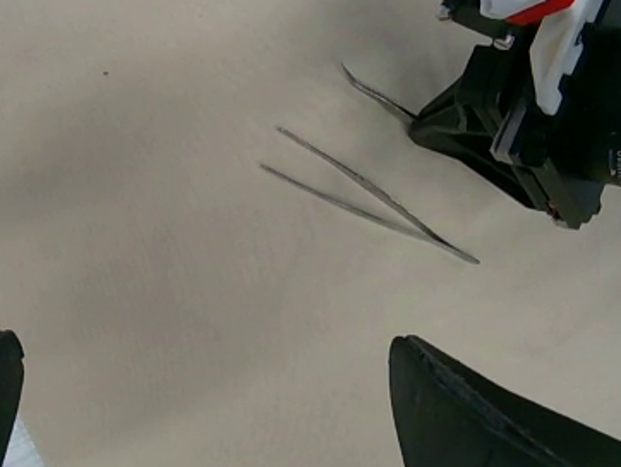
Which is more close to camera, the point at x=476, y=179 or the point at x=9, y=327?
1. the point at x=476, y=179
2. the point at x=9, y=327
2

Find the distance between the point at x=273, y=21 and the camera.
1. 55.9 centimeters
2. 33.2 centimeters
3. 94.3 centimeters
2

In this image, which is closer: the point at x=331, y=402 or the point at x=568, y=9?
1. the point at x=331, y=402
2. the point at x=568, y=9
2

Say the depth of the point at x=158, y=282.
1. 16.0 centimeters
2. 31.8 centimeters
2

From the camera, how far is the point at x=309, y=275?
1. 22.4 centimeters
2. 14.3 centimeters
3. 35.1 centimeters
4. 9.1 centimeters
3

